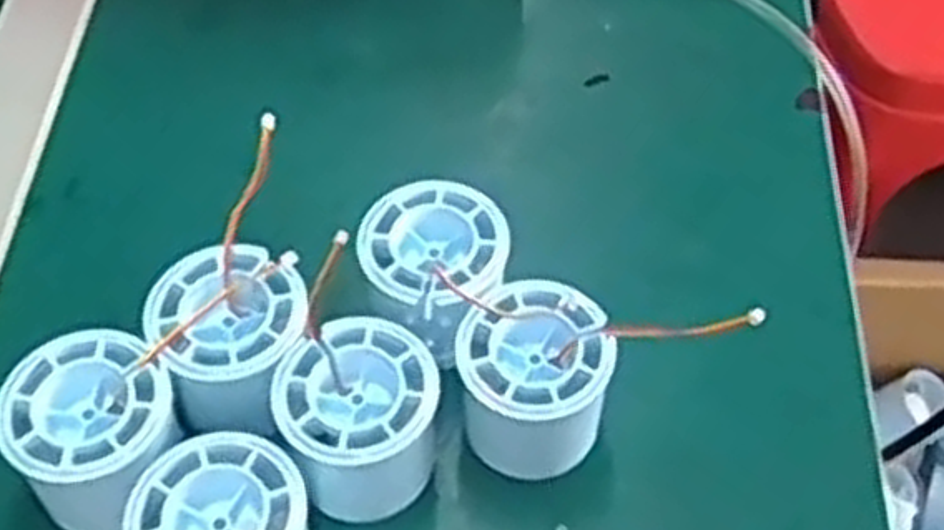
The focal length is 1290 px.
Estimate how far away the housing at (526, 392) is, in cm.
47.6
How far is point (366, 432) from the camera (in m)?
0.44
